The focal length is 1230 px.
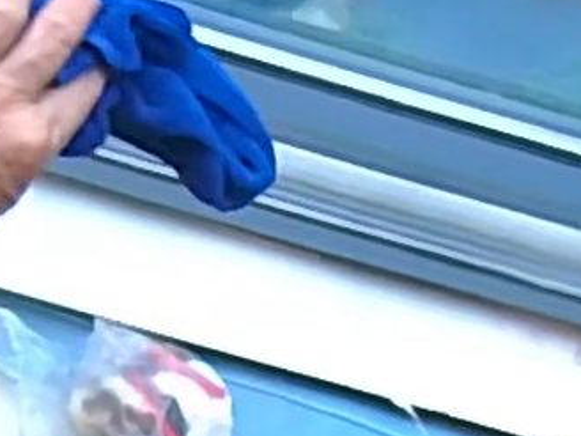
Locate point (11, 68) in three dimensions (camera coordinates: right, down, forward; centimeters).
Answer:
(-11.6, -6.2, 50.7)

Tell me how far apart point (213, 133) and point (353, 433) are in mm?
661

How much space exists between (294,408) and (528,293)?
26.4cm

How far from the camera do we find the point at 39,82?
1.674 ft

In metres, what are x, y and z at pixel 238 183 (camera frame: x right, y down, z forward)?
(-0.024, -0.016, 0.573)

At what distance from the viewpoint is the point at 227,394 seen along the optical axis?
1171 mm

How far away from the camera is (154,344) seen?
3.792ft

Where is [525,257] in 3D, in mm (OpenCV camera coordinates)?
(236, 40, 1235)

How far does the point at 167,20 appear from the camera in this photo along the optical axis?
0.550 metres

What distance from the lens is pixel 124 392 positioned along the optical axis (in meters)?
1.128

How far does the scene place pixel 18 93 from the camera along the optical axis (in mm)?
506

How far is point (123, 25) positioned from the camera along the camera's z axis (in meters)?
0.541

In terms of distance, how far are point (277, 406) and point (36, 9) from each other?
709mm

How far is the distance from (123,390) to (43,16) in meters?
0.665

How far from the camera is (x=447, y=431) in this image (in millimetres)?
1199

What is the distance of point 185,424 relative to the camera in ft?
3.770

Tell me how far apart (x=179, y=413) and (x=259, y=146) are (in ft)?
1.983
